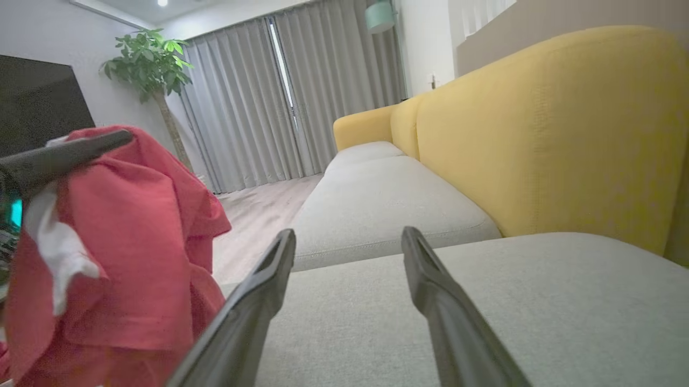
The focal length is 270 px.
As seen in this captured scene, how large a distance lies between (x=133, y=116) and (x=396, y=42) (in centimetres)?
313.5

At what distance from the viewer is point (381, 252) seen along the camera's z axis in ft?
1.934

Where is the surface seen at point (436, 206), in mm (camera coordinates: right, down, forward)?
(236, -24, 682)

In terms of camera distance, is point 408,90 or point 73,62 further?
point 408,90

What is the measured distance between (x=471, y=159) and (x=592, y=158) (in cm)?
30.0

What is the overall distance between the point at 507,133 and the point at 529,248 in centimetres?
27.4

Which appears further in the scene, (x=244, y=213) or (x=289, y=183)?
(x=289, y=183)

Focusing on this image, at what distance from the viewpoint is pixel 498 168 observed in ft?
1.977

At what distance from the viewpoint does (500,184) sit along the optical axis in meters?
0.601

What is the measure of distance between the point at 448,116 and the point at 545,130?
19.50 inches

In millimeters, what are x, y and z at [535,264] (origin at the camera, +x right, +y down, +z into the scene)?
(256, 66, 352)

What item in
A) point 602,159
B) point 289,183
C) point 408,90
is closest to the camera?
point 602,159

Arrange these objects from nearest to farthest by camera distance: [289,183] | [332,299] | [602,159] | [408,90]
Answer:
[332,299]
[602,159]
[408,90]
[289,183]

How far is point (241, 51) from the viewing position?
335.8 cm

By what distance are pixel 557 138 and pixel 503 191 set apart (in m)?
0.154

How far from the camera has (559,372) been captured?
20.7cm

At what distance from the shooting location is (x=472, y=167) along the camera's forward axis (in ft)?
2.445

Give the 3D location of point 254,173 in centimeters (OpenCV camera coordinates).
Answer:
(-131.1, -60.5, 386.3)

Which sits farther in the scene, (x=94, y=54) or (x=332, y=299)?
(x=94, y=54)

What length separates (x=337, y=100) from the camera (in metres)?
3.482

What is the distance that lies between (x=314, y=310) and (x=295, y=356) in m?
0.072

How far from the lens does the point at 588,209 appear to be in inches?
19.67

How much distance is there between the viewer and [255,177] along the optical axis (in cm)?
387.8
